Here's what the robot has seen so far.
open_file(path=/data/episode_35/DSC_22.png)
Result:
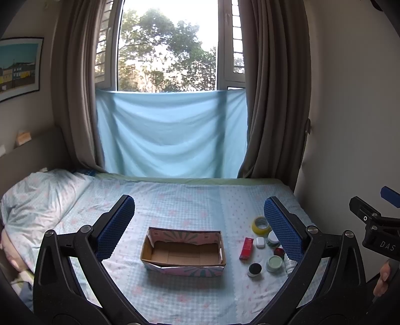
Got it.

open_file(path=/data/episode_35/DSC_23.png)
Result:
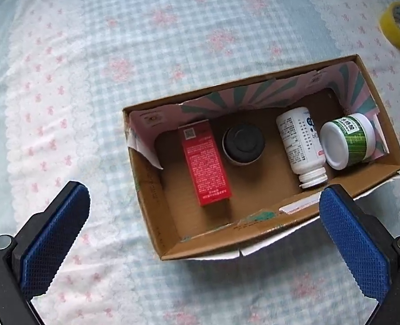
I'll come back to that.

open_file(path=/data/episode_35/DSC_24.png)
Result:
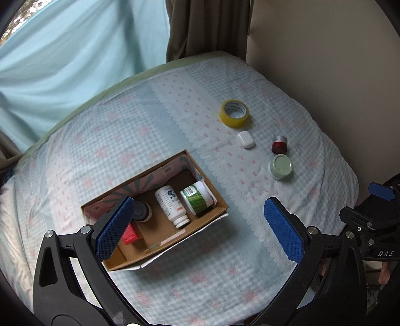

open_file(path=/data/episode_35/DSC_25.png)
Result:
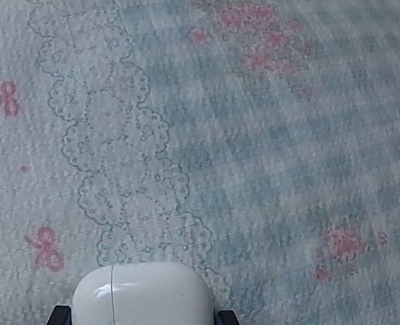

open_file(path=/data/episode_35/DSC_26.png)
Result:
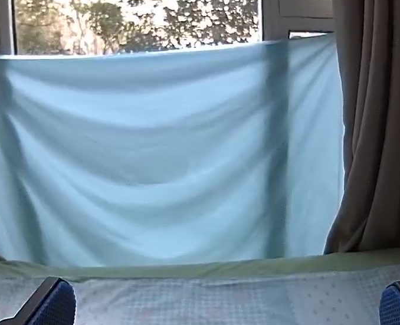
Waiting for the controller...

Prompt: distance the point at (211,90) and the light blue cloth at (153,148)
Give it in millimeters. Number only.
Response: 265

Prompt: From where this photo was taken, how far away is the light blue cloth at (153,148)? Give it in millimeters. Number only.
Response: 1172

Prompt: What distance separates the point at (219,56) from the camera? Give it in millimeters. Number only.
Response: 1086

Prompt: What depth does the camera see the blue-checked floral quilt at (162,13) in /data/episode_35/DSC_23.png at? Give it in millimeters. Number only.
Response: 420

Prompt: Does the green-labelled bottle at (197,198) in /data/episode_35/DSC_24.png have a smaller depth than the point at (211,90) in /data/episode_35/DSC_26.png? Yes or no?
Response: yes

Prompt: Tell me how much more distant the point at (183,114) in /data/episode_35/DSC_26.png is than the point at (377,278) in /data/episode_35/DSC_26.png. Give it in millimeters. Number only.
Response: 255

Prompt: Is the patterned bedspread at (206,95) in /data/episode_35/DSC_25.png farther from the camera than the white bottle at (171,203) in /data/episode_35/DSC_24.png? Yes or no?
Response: no

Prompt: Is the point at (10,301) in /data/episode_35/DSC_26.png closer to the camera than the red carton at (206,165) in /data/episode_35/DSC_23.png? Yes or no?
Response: no

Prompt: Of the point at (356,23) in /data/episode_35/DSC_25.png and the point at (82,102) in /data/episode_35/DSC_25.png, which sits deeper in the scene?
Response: point at (356,23) in /data/episode_35/DSC_25.png

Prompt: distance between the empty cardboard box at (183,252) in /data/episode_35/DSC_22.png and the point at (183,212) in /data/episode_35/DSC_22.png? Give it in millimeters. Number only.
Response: 265

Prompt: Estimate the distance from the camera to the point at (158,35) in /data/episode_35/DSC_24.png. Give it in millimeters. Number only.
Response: 701

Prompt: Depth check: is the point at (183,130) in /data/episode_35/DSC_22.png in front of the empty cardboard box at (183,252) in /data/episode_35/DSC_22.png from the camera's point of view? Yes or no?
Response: no

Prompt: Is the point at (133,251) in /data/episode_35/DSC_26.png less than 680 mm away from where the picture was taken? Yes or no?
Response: no

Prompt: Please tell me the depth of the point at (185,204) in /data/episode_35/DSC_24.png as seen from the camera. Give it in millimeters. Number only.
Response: 393

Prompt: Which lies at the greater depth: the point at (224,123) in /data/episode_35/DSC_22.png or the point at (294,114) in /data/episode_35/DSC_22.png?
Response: point at (224,123) in /data/episode_35/DSC_22.png

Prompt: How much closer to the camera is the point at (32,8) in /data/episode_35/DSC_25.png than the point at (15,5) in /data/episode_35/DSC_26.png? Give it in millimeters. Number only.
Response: 933

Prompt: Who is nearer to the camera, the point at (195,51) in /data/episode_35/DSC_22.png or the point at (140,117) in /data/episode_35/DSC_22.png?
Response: point at (195,51) in /data/episode_35/DSC_22.png

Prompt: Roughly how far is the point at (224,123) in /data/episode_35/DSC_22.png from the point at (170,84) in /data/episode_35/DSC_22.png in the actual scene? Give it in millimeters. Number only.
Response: 542

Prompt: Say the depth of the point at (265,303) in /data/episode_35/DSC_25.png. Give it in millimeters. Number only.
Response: 124

